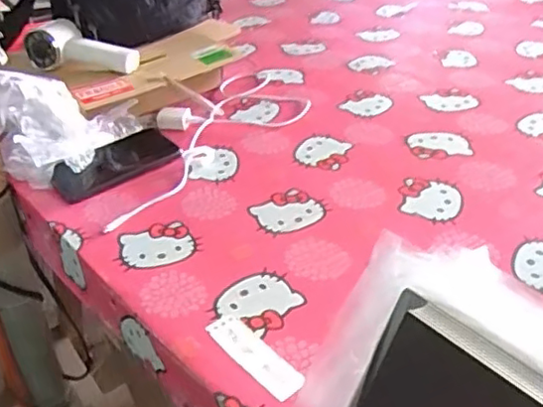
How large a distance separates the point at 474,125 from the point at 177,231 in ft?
1.485

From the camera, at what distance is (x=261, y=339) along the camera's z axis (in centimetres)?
57.1

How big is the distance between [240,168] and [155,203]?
0.126 m

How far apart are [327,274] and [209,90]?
17.01 inches

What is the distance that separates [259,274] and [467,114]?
45.2 centimetres

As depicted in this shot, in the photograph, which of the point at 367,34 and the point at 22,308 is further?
the point at 367,34

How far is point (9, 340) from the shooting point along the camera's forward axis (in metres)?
0.880

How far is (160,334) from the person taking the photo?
1.886 feet

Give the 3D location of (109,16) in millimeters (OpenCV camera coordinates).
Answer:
(-249, -288, 965)

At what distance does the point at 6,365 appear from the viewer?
911mm

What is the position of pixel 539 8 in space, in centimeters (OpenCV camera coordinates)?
(54.2, -39.5, 129.8)

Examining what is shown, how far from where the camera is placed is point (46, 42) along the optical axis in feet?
2.872

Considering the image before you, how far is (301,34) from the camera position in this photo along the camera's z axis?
1.186m

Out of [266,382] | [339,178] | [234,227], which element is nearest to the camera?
[266,382]

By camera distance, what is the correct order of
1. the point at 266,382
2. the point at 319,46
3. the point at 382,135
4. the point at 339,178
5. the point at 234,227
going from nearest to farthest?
1. the point at 266,382
2. the point at 234,227
3. the point at 339,178
4. the point at 382,135
5. the point at 319,46

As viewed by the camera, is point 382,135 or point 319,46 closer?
point 382,135

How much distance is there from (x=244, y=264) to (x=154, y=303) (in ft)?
0.337

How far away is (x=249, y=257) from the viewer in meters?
0.664

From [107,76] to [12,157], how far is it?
0.655 feet

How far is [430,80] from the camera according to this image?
100.8 centimetres

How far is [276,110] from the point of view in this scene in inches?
36.99

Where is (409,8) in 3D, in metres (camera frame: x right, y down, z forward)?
(0.288, -0.408, 1.331)

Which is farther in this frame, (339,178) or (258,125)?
(258,125)
